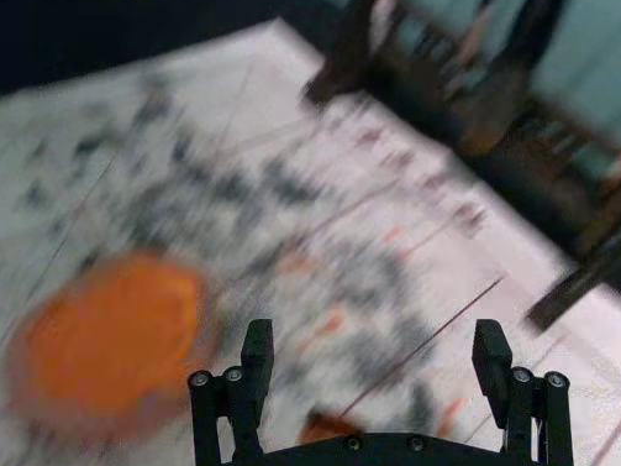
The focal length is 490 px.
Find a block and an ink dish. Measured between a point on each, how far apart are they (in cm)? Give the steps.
Block: pixel (326, 425), depth ≈ 20.6 cm
Ink dish: pixel (114, 349), depth ≈ 24.2 cm
Offset across the image ≈ 11.0 cm
Depth offset = 24.2 − 20.6 = 3.6 cm
Total distance = √(offset across the image² + depth offset²) = √(11.0² + 3.6²) = 11.6 cm
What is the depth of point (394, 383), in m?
0.265
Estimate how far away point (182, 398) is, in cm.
23.4
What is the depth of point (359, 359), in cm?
27.0
